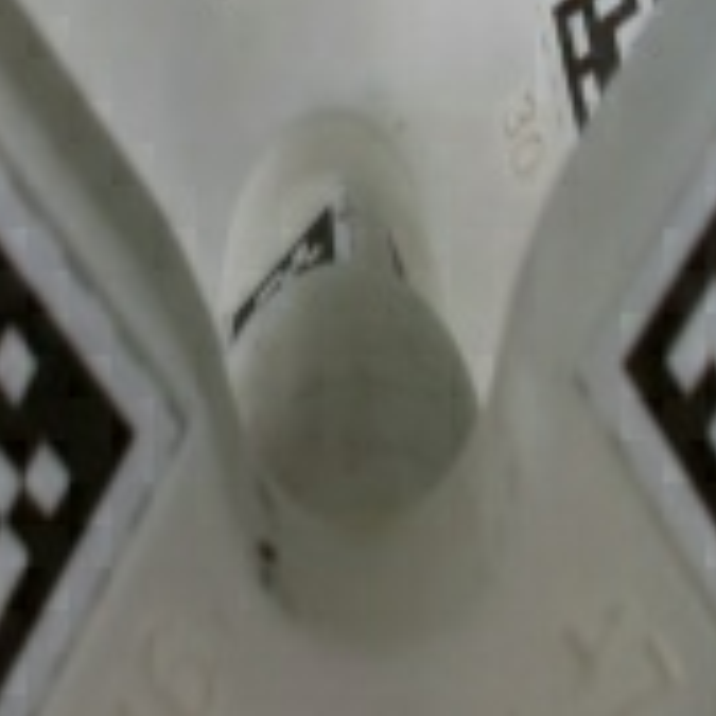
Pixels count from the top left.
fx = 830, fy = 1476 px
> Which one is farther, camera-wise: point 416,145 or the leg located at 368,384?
Point 416,145 is deeper.
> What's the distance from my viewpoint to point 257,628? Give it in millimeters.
Roughly 60 millimeters.
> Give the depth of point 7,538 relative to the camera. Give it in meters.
0.055 meters, roughly.
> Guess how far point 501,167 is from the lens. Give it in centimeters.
The depth is 17.0 centimeters.
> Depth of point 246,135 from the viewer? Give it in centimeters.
Looks like 16.4 centimeters.
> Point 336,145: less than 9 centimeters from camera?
no
